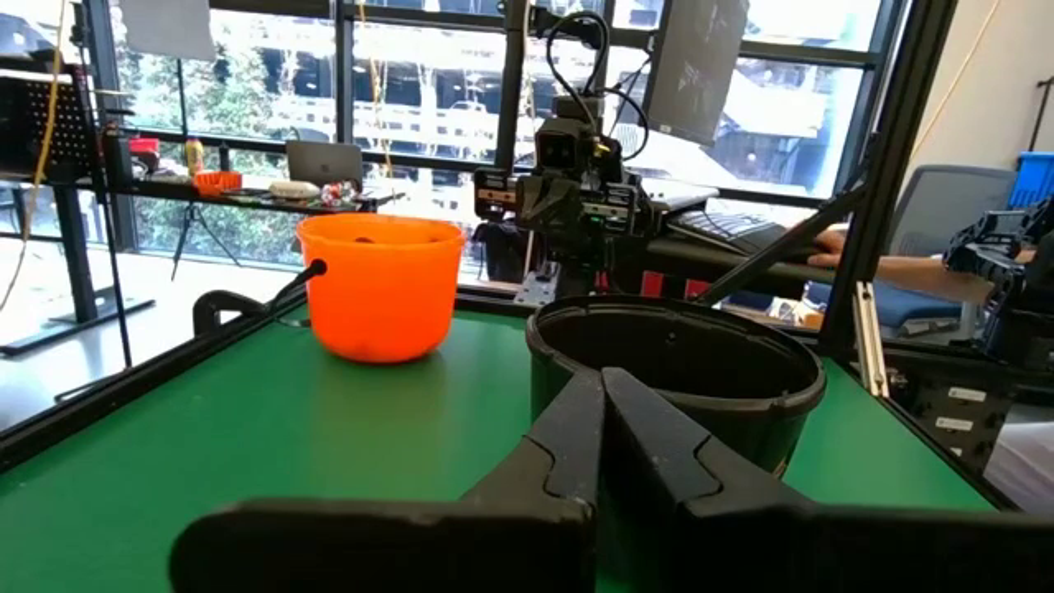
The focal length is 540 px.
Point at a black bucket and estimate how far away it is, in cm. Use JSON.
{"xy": [733, 371], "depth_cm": 38.8}
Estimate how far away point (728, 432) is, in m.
0.25
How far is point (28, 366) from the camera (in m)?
2.10
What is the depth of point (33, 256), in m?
3.10
